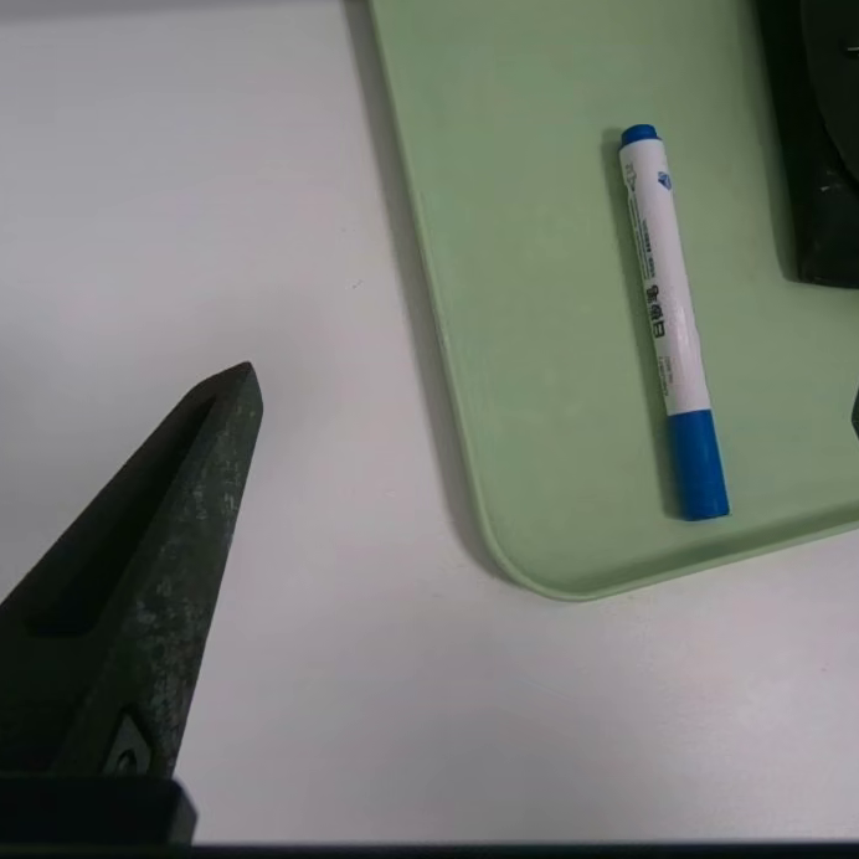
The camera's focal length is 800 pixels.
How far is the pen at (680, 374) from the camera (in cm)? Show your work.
Actual size ≈ 14.3 cm
Edge pixels: (639, 124), (705, 518)
Size in the image = √((705 − 639)² + (518 − 124)²) = 399 px
Distance from the camera = focal length × actual size / size in the image = 800 × 14.3 / 399 = 28.7 cm
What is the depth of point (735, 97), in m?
0.319
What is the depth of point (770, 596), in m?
0.296
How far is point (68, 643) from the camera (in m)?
0.073
